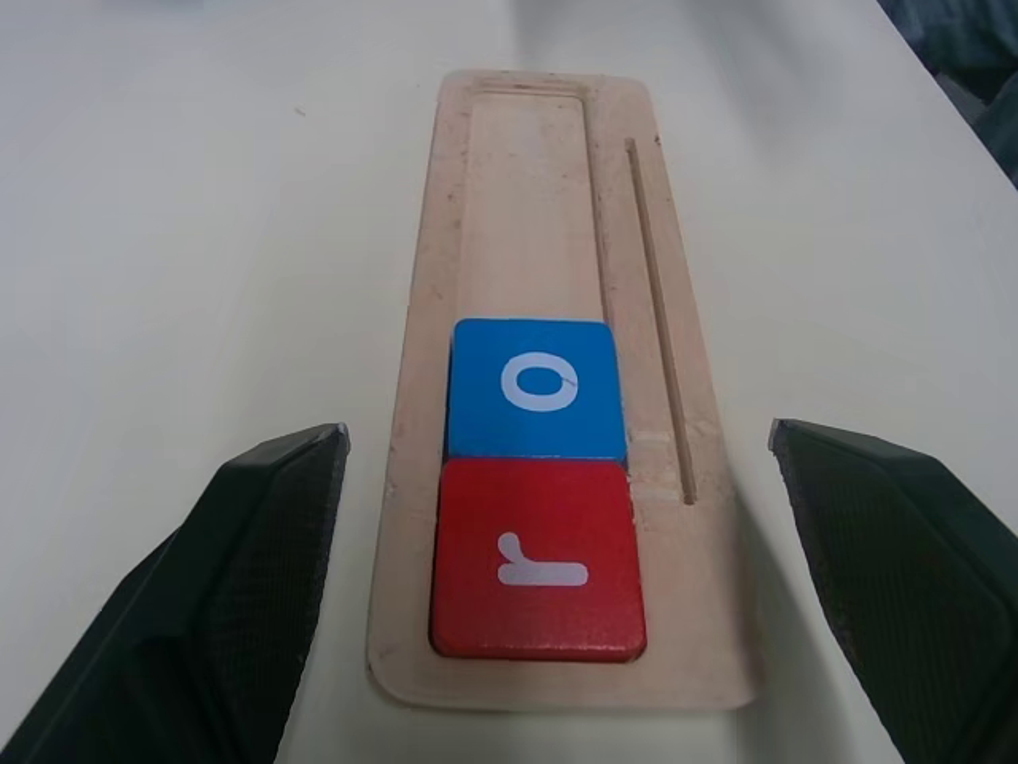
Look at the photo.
How wide must the gripper open to fit around the blocks seen at (540, 557) (cm)? Use a full sentence. -> The real-world width of the blocks seen at (540, 557) is close to 3.2 centimetres.
